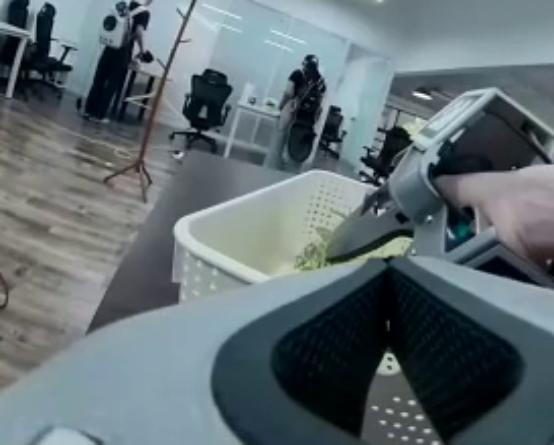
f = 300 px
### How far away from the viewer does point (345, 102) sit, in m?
5.03 metres

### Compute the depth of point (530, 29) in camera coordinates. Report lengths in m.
2.03 metres

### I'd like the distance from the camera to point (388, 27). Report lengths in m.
4.46 metres

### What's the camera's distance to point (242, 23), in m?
4.30 metres

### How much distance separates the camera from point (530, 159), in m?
0.17 metres

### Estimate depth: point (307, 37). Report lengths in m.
4.46 metres

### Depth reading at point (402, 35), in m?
4.53 metres

